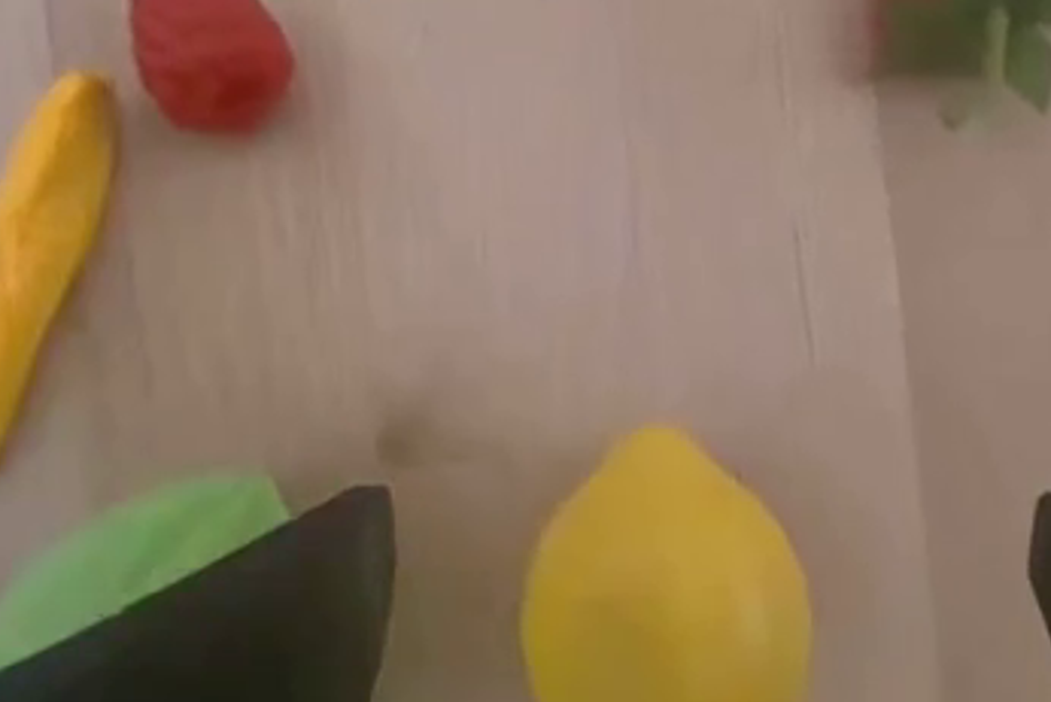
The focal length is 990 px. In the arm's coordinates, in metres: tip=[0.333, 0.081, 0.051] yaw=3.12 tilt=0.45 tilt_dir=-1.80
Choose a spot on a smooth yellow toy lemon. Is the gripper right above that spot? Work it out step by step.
Smooth yellow toy lemon: pixel (669, 618)
Going straight down, the gripper lands at: (692, 526)
Offset right in the image ≈ -0.004 m
Offset up in the image ≈ -0.011 m
Image right, in the arm's axes = (cos(yaw), sin(yaw)) = (cos(3.12), sin(3.12)) = (-1.000, 0.022)
Image up, in the arm's axes = (-sin(yaw), cos(yaw)) = (-0.022, -1.000)
Move = offset right * image right + offset up * image up = -0.004 * (-1.000, 0.022) + (-0.011) * (-0.022, -1.000) = (0.004, 0.011) m
Goal = tip + move = (0.333, 0.081) + (0.004, 0.011) = (0.337, 0.092) m
Distance to move = sqrt(0.004^2 + 0.011^2) = 0.012 m
Lined up (within 0.02 m)? 0.012 < 0.02, so yes
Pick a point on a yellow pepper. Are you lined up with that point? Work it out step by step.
Yellow pepper: pixel (47, 202)
Going straight down, the gripper lands at: (692, 526)
Offset right in the image ≈ -0.097 m
Offset up in the image ≈ 0.049 m
Image right, in the arm's axes = (cos(yaw), sin(yaw)) = (cos(3.12), sin(3.12)) = (-1.000, 0.022)
Image up, in the arm's axes = (-sin(yaw), cos(yaw)) = (-0.022, -1.000)
Move = offset right * image right + offset up * image up = -0.097 * (-1.000, 0.022) + 0.049 * (-0.022, -1.000) = (0.096, -0.051) m
Goal = tip + move = (0.333, 0.081) + (0.096, -0.051) = (0.429, 0.030) m
Distance to move = sqrt(0.096^2 + (-0.051)^2) = 0.109 m
Lined up (within 0.02 m)? 0.109 >= 0.02, so no
